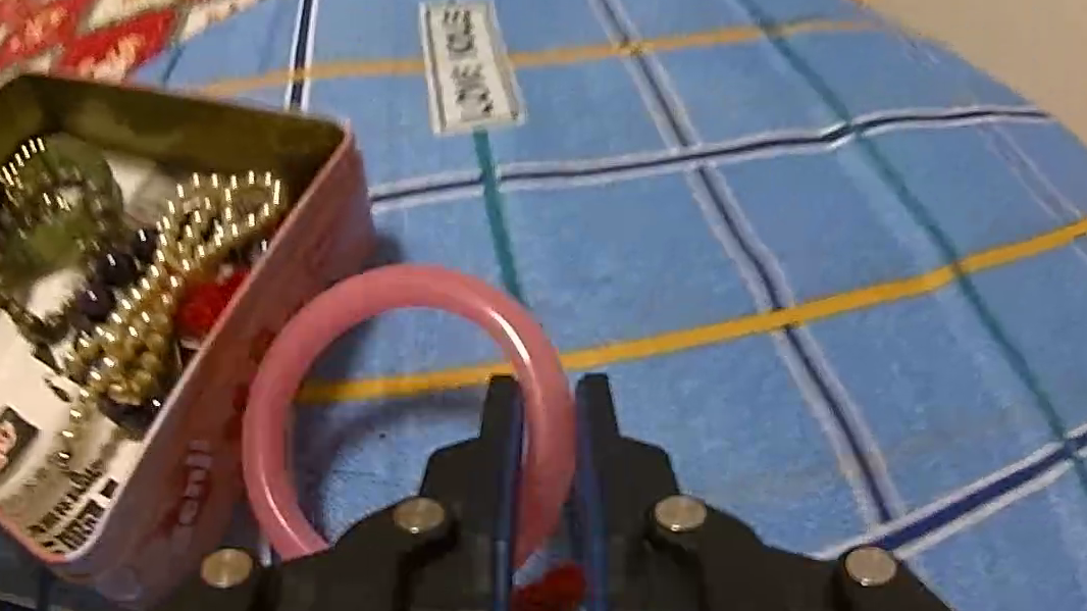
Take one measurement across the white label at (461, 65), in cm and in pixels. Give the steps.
Real span ≈ 3.9 cm
Edge pixels: (424, 70), (509, 60)
Apparent span = √((509 − 424)² + (70 − 60)²) = 86 px
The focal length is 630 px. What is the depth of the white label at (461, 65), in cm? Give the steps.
Depth = focal length × real span / apparent span = 630 × 3.9 / 86 = 28.6 cm
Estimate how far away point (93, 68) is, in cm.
32.7
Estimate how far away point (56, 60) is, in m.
0.33
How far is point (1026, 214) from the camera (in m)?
0.20
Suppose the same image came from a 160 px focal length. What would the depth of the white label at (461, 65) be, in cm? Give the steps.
Depth = focal length × real span / apparent span = 160 × 3.9 / 86 = 7.3 cm
